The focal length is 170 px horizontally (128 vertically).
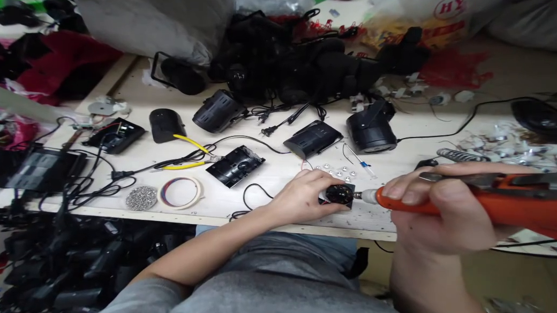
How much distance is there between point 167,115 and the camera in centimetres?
39.7

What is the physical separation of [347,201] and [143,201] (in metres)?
0.41

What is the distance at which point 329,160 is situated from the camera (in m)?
0.40

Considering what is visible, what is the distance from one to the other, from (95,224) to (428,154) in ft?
3.95

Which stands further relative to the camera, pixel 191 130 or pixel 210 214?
pixel 191 130

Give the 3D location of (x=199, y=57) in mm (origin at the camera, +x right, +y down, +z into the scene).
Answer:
(-211, -345, 439)

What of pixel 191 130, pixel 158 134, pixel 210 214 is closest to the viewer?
pixel 210 214

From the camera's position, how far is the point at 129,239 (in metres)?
0.56

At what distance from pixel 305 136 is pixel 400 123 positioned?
0.866 feet

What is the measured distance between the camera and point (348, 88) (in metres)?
0.43

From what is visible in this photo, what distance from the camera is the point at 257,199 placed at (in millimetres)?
345

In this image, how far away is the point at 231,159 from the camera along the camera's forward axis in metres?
0.37

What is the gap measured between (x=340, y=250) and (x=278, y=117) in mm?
469

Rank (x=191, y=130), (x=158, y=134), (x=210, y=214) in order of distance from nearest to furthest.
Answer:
(x=210, y=214), (x=158, y=134), (x=191, y=130)

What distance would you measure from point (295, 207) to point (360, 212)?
0.18 meters

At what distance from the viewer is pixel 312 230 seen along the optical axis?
32.0cm

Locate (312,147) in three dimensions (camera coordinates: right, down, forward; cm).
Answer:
(7.2, -2.5, 36.8)

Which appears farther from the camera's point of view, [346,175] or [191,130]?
[191,130]

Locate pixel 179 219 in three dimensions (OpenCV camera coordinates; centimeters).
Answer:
(-19.9, 16.8, 31.2)

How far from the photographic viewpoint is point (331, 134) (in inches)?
15.40

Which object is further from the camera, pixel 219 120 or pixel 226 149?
pixel 226 149

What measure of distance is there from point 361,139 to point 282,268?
33.8 cm

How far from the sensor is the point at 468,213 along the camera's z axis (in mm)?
116
